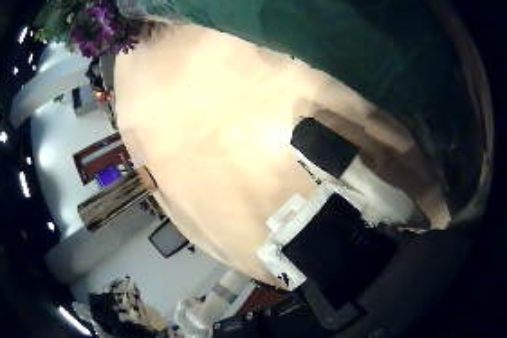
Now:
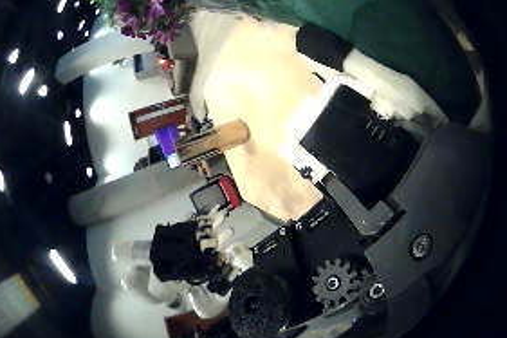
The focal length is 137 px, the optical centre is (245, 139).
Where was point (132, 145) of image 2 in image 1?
[82, 191]
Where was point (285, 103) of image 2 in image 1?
[157, 150]
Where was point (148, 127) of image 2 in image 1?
[95, 168]
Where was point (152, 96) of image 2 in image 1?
[93, 133]
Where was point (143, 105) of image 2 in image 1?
[86, 145]
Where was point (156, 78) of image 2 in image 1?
[94, 113]
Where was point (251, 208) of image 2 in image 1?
hidden
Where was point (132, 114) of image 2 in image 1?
[77, 156]
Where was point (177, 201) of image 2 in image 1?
[137, 247]
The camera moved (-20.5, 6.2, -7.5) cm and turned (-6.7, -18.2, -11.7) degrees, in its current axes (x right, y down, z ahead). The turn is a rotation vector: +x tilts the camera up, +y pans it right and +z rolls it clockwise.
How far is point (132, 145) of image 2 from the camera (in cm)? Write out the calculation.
In image 1: (82, 191)
Lens distortion: too large to triangulate
Depth by eye ≈ 311.4 cm
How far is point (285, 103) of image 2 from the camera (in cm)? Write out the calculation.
In image 1: (157, 150)
Lens distortion: too large to triangulate
Depth by eye ≈ 36.8 cm
